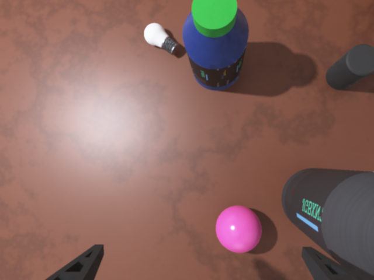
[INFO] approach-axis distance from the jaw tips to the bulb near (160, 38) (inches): 7.1
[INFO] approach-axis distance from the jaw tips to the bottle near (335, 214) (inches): 0.4
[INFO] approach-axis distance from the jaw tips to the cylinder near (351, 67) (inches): 4.6
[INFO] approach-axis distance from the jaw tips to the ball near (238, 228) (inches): 3.8
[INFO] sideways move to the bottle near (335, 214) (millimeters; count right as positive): 73
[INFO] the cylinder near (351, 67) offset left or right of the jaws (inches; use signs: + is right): 5.2
